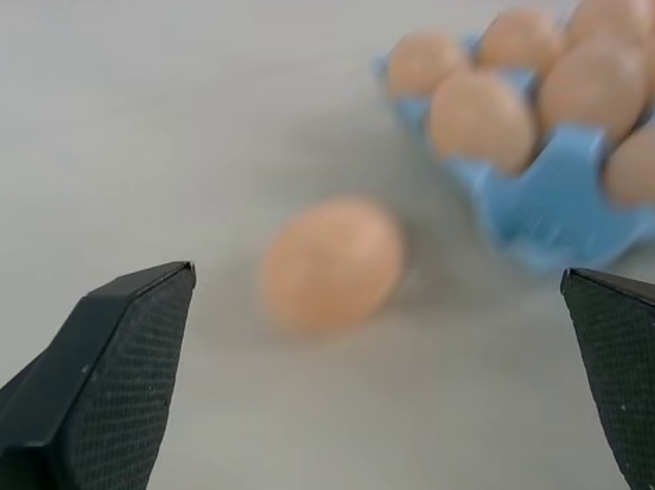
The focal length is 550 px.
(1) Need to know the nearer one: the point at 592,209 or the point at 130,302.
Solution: The point at 130,302
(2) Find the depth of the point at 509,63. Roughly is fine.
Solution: Roughly 22 cm
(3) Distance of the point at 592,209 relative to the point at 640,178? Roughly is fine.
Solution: Roughly 2 cm
